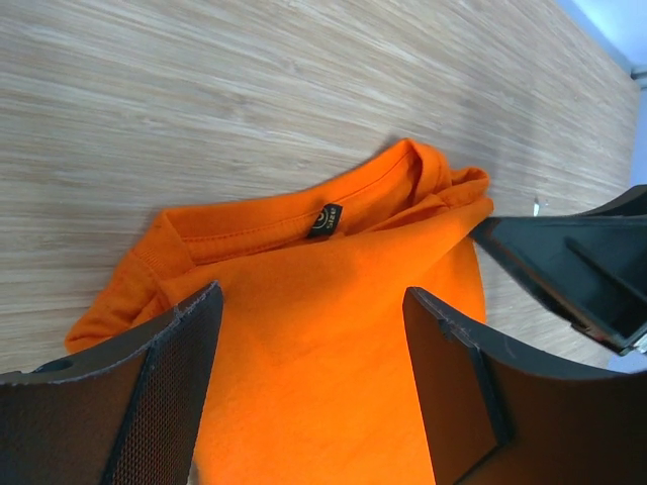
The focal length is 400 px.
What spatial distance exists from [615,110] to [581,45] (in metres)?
0.135

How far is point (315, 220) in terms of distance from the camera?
7.54 inches

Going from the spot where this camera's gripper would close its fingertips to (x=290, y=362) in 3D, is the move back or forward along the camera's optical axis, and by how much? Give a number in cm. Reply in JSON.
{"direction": "forward", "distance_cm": 2.3}

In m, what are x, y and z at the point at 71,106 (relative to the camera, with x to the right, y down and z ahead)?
(-0.086, -0.047, 0.133)

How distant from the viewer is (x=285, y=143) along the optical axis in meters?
0.188

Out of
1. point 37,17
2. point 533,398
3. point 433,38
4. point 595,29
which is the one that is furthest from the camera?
point 595,29

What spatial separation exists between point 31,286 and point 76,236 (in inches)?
0.82

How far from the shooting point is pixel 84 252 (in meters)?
0.139

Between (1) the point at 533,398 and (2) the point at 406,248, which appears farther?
(2) the point at 406,248

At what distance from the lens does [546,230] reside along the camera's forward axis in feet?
0.651

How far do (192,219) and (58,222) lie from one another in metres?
0.045

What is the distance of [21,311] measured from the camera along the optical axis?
12.9 cm

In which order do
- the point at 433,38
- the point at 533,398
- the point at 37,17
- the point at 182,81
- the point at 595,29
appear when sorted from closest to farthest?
the point at 533,398, the point at 37,17, the point at 182,81, the point at 433,38, the point at 595,29

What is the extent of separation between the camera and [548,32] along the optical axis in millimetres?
352

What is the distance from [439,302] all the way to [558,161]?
1.143 ft

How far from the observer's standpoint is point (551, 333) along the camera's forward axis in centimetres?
42.5

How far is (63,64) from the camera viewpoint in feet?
0.427

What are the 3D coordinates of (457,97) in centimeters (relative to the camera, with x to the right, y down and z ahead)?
(9.2, -10.2, 27.3)

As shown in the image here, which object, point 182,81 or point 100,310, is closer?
point 100,310

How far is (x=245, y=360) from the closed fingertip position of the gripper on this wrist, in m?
0.040

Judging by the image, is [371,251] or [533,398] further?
[371,251]

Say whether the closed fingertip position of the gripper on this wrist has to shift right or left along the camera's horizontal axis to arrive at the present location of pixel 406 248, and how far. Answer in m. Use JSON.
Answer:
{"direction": "right", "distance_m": 0.044}

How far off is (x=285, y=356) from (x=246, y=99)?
0.112 meters

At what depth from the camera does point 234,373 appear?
0.506ft

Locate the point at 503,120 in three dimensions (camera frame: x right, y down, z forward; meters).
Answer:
(0.144, -0.100, 0.317)

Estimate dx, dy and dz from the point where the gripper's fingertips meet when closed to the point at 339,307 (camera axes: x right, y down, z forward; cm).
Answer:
(1.0, 1.0, 2.6)

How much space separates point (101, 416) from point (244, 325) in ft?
0.294
